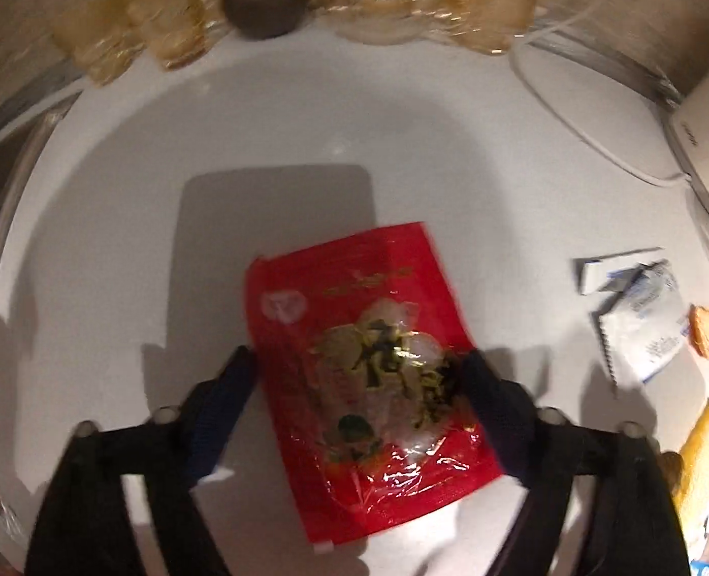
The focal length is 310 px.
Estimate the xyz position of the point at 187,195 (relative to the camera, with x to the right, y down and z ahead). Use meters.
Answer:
(-0.088, -0.048, 0.143)

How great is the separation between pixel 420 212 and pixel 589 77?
27.3cm

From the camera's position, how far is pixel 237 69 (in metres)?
0.17

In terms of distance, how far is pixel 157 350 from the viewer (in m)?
0.12

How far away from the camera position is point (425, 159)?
150 mm

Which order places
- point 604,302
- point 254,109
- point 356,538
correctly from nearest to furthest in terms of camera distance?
point 356,538
point 604,302
point 254,109

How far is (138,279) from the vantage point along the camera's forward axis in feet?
0.43

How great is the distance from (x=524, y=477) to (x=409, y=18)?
26.3 centimetres

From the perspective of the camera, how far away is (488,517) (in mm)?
103

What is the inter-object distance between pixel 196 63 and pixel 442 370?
273mm

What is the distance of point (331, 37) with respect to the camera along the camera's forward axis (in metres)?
0.18

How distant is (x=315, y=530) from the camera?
10.0cm

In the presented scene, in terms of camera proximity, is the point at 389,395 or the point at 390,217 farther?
the point at 390,217

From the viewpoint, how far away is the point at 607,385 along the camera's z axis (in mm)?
118

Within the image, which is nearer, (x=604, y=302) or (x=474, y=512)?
(x=474, y=512)

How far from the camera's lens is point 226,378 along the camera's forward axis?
0.10 m

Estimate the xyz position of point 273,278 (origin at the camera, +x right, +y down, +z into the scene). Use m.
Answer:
(-0.034, -0.004, 0.127)

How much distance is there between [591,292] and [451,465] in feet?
0.37

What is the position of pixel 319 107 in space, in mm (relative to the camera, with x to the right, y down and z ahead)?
(-21, -105, 160)

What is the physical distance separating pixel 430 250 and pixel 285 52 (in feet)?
0.60

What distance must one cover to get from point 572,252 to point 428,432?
11.8cm

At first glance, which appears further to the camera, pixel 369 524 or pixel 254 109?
pixel 254 109

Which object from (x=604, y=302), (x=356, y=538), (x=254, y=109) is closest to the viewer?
(x=356, y=538)
